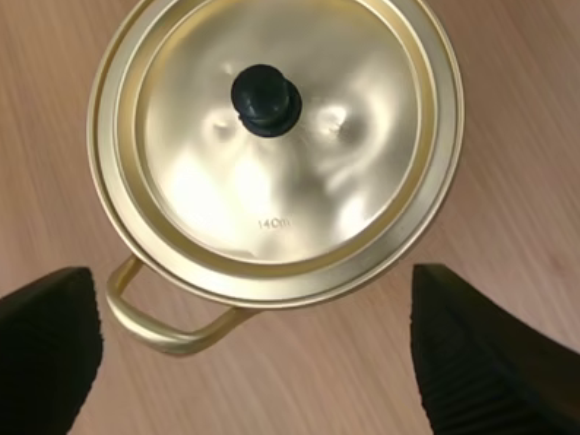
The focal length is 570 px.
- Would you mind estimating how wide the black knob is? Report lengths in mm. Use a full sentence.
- The width across the black knob works out to 32 millimetres.
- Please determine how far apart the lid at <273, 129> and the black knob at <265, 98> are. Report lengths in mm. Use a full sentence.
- The straight-line distance between the lid at <273, 129> and the black knob at <265, 98> is 17 millimetres.
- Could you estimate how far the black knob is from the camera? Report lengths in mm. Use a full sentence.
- The black knob sits 228 millimetres from the camera.
